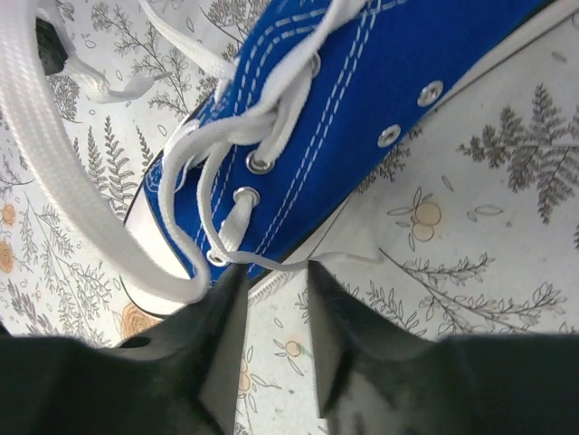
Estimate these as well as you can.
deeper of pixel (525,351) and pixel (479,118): pixel (479,118)
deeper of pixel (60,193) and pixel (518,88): pixel (518,88)
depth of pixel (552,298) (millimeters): 142
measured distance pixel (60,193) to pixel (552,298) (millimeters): 159
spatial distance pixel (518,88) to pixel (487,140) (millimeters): 20
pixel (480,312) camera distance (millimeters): 154
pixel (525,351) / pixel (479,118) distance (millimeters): 136
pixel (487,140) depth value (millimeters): 148
